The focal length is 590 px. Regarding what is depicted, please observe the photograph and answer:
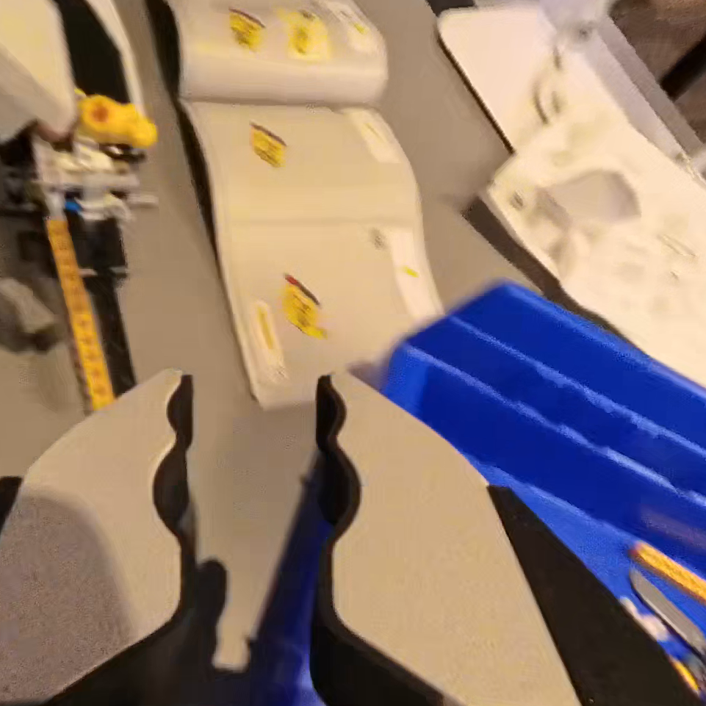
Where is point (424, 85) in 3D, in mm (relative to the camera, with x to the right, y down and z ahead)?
(42, -183, 454)

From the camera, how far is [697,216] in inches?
18.14

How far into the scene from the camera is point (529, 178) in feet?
1.427

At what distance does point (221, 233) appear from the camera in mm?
309

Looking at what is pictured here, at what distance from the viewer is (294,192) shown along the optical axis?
33.3cm

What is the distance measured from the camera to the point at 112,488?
85mm

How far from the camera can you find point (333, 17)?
0.388 meters

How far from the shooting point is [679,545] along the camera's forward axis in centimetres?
33.4

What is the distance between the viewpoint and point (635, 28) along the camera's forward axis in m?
2.600

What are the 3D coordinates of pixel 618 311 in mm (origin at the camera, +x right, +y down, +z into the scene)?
(153, -20, 395)

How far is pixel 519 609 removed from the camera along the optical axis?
2.98 inches
